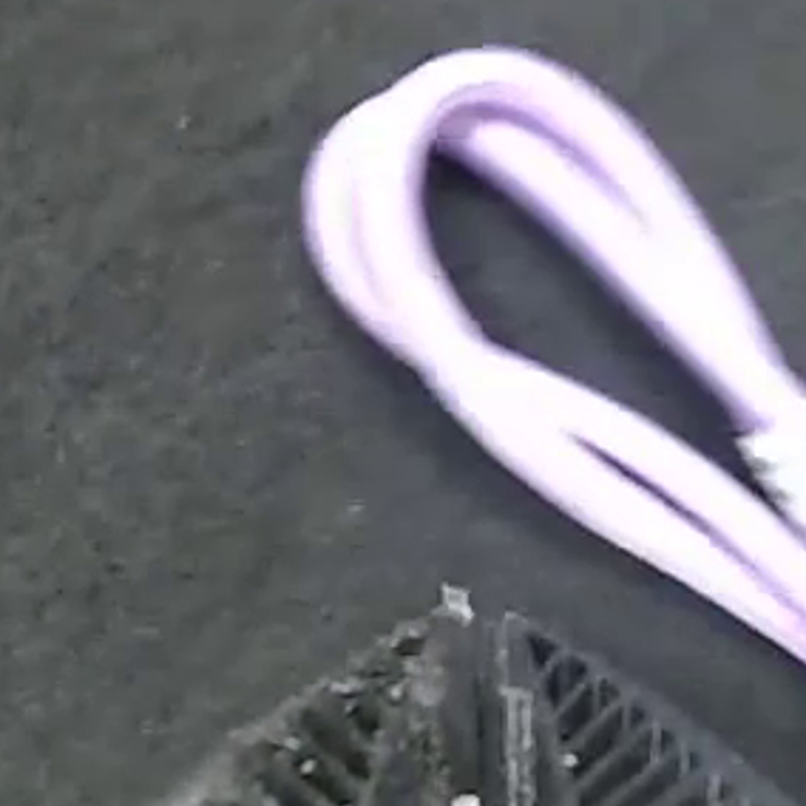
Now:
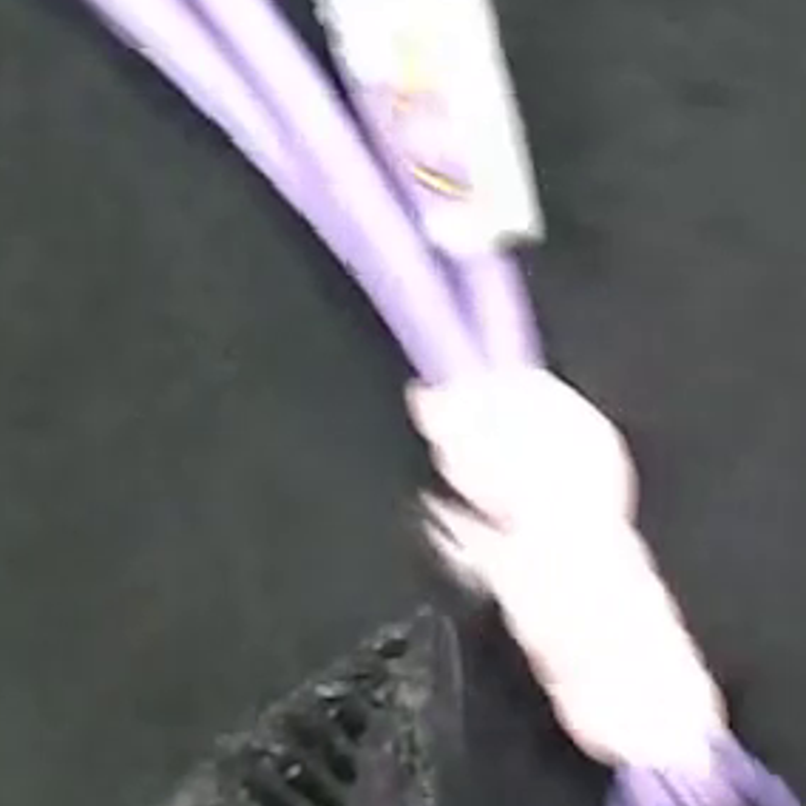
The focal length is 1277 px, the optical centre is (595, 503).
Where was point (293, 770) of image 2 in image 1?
on the gripper
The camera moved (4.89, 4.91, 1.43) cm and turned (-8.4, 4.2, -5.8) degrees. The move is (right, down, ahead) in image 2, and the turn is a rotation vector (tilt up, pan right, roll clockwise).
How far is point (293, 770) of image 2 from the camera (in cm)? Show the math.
Match in image 1: it moves with the camera, so can't triangulate
Depth by eye ≈ 10.7 cm
